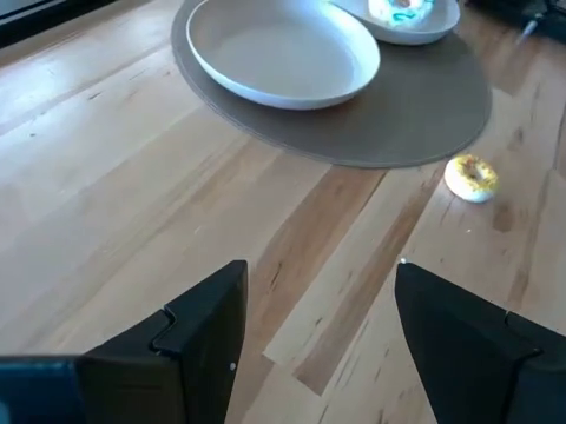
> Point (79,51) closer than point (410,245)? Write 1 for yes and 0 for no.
0
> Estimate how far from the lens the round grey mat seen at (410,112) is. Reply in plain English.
The round grey mat seen at (410,112) appears at a camera distance of 40.7 centimetres.
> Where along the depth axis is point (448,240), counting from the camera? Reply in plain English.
The distance from the camera to point (448,240) is 31.6 centimetres.
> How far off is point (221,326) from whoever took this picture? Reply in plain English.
From the viewpoint of this photo, point (221,326) is 7.7 centimetres away.
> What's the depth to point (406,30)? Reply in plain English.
The scene depth at point (406,30) is 47.0 centimetres.
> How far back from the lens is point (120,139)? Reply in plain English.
Relative to the camera, point (120,139) sits at a depth of 32.9 centimetres.
